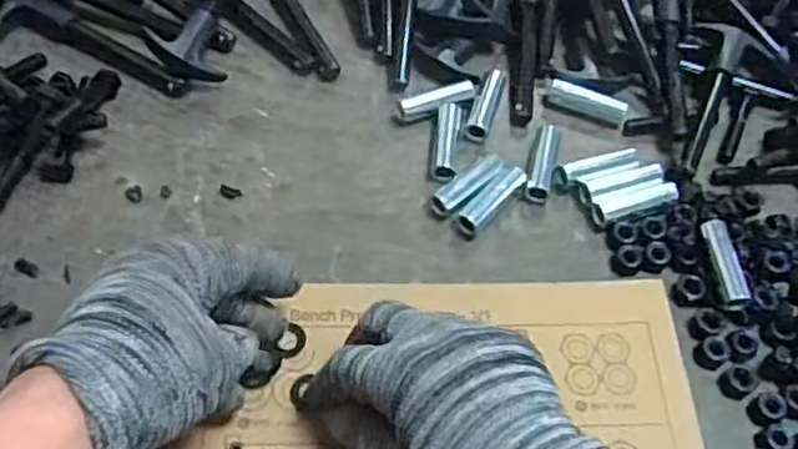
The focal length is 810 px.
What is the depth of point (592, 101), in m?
0.511
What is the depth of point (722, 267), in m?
0.436
